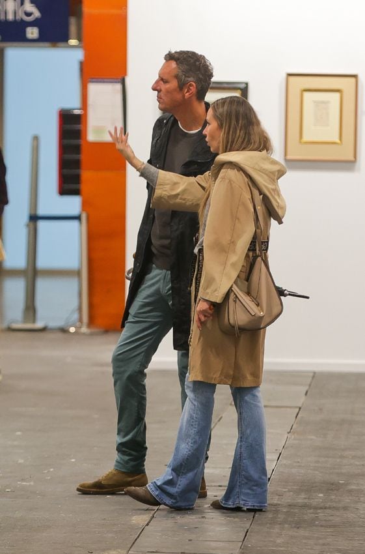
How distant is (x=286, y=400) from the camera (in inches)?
487

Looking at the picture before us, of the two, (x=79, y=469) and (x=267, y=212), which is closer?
(x=267, y=212)

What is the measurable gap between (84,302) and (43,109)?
15.4 m

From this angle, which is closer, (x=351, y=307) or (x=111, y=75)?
(x=351, y=307)

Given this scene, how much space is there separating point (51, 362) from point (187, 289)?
763 cm

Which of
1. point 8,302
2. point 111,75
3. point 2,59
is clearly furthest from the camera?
point 2,59

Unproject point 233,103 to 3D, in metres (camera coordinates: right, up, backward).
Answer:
(0.18, 0.60, -7.27)

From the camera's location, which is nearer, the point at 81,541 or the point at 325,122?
the point at 81,541

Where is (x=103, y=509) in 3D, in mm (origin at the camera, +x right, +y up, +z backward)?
(-289, -845, -7660)

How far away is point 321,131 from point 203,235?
7352 millimetres

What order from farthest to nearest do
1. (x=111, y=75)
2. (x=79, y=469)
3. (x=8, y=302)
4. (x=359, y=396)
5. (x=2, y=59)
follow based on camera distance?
(x=2, y=59)
(x=8, y=302)
(x=111, y=75)
(x=359, y=396)
(x=79, y=469)

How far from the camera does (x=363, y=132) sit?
48.1 feet

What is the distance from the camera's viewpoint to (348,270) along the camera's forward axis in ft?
48.2

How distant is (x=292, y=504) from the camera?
777 cm

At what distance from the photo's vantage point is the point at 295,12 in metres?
14.5

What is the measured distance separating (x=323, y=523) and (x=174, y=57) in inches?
73.8

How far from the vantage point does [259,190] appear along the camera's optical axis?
23.9 feet

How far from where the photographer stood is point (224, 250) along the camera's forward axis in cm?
711

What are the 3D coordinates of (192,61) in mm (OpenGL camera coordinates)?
(39, 811, -7930)

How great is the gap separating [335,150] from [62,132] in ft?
19.3

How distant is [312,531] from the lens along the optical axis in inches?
279

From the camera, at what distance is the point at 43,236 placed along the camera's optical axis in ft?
111

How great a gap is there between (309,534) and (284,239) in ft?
25.3
